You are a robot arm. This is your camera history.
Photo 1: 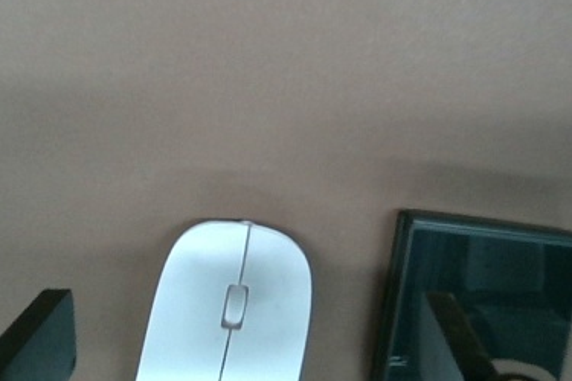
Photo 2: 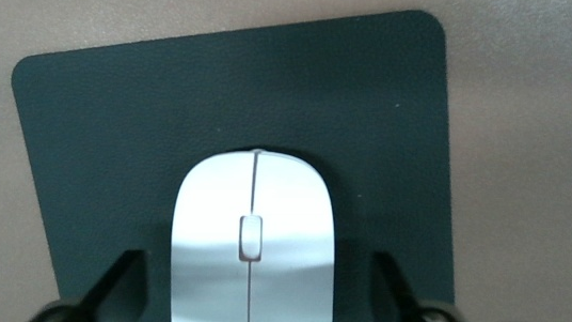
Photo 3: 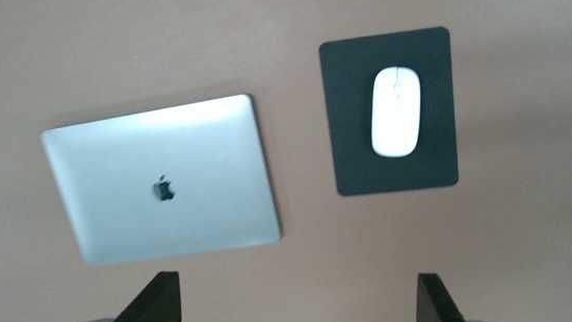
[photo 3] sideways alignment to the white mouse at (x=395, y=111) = 99 millimetres right
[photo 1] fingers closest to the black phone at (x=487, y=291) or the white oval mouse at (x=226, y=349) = The white oval mouse
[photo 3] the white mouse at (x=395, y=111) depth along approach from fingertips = 342 millimetres
